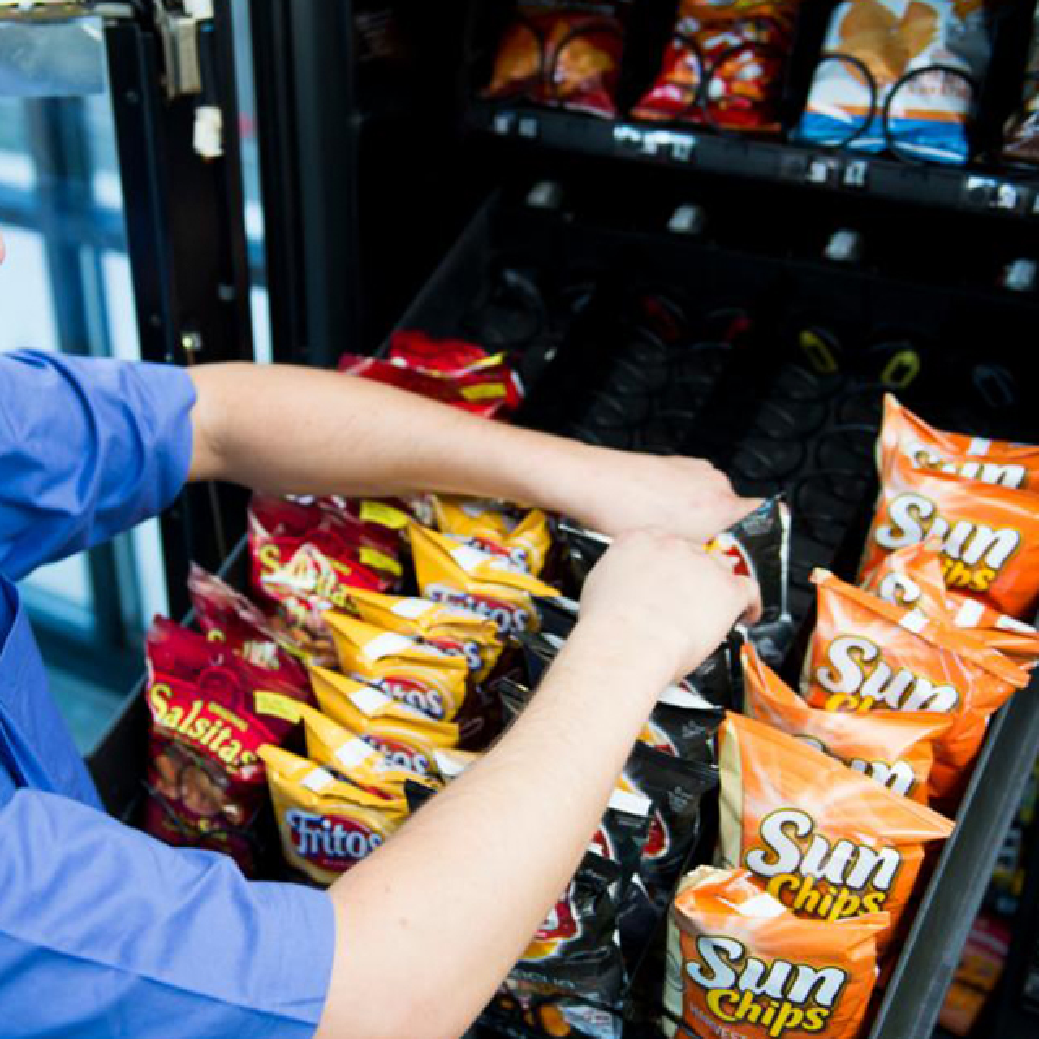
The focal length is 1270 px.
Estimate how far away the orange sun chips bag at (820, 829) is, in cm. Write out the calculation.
Endpoints: (723, 721), (948, 838)
True size ≈ 19.9 cm
Size in the image = √((948 − 723)² + (838 − 721)²) = 254 px
Distance from the camera = focal length × true size ÷ size in the image = 1270 × 19.9 ÷ 254 = 99.5 cm
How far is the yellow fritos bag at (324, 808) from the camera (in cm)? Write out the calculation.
Endpoints: (259, 751), (408, 814)
True size ≈ 14.5 cm
Size in the image = √((408 − 259)² + (814 − 751)²) = 162 px
Distance from the camera = focal length × true size ÷ size in the image = 1270 × 14.5 ÷ 162 = 113.7 cm
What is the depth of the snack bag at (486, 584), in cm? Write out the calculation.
Endpoints: (407, 530), (551, 598)
True size ≈ 16.0 cm
Size in the image = √((551 − 407)² + (598 − 530)²) = 159 px
Distance from the camera = focal length × true size ÷ size in the image = 1270 × 16.0 ÷ 159 = 127.8 cm
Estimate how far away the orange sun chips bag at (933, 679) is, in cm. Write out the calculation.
Endpoints: (810, 577), (1001, 707)
True size ≈ 19.8 cm
Size in the image = √((1001 − 810)² + (707 − 577)²) = 231 px
Distance from the camera = focal length × true size ÷ size in the image = 1270 × 19.8 ÷ 231 = 108.9 cm
